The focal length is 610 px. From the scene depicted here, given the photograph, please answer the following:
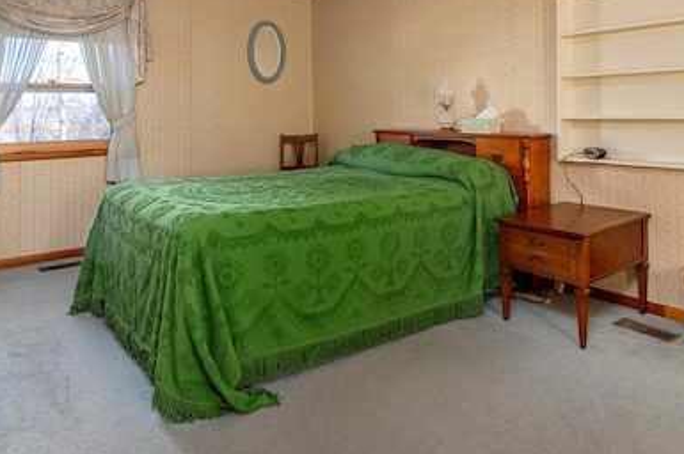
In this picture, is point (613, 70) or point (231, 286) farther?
point (613, 70)

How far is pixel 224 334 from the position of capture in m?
2.38

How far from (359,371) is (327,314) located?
0.28 metres

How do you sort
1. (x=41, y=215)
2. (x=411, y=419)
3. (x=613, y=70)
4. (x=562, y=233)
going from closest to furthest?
(x=411, y=419)
(x=562, y=233)
(x=613, y=70)
(x=41, y=215)

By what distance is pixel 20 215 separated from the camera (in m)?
4.77

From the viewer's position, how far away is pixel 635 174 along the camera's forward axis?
10.9 ft

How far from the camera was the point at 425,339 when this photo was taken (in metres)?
3.00

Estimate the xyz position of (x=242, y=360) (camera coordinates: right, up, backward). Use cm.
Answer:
(-39, -54, -248)

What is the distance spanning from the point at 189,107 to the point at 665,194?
3917 millimetres

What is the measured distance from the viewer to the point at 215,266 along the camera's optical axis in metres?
2.39

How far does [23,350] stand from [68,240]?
83.6 inches

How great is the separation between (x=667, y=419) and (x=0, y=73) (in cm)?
469

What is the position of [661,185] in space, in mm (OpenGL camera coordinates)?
(1759, 229, -3198)

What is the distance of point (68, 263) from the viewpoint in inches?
190

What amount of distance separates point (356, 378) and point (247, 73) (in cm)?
386

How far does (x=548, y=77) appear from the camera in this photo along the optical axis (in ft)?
12.2

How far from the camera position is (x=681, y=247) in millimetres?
3123

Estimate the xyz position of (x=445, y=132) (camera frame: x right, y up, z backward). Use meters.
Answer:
(0.73, 0.67, -4.19)

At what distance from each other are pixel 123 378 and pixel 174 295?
1.99ft

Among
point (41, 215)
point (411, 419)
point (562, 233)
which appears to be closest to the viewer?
point (411, 419)

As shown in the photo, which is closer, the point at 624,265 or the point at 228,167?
the point at 624,265

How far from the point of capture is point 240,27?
5603 mm

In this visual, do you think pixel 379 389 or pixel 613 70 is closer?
pixel 379 389
